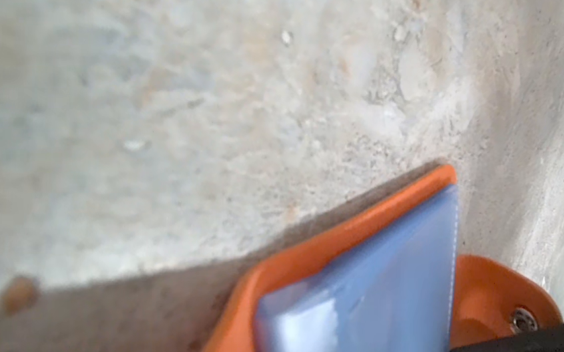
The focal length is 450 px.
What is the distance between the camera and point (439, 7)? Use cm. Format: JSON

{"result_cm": 10.3}

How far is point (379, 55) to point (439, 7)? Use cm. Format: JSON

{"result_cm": 2.6}

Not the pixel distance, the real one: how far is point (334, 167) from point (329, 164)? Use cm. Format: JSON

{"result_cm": 0.2}

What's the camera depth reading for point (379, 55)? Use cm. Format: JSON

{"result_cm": 9.0}

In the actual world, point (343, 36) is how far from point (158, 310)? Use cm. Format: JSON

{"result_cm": 5.2}

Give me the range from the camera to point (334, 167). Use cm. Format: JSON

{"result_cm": 8.6}

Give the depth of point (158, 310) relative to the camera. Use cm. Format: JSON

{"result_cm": 6.6}

